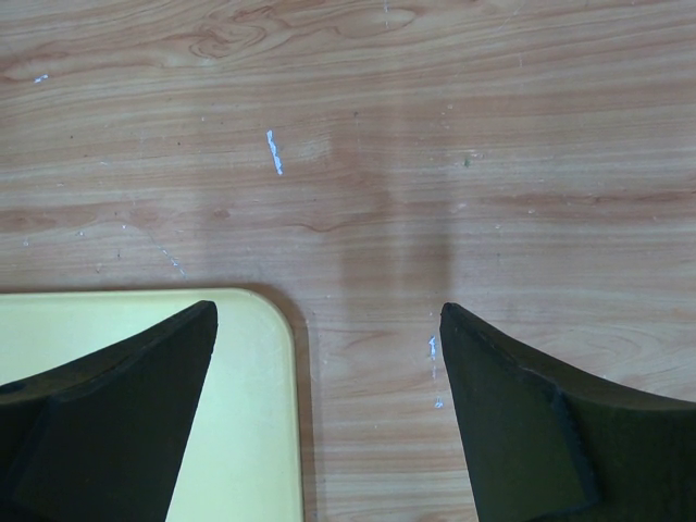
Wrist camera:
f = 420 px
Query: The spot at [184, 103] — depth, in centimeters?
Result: about 24.8cm
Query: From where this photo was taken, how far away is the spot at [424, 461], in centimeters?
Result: about 24.1cm
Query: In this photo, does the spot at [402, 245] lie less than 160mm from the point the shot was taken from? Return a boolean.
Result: false
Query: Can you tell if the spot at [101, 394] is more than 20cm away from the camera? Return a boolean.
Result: false
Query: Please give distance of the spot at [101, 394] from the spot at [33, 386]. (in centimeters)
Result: about 1.1cm
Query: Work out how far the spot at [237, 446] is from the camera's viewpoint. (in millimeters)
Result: about 252mm
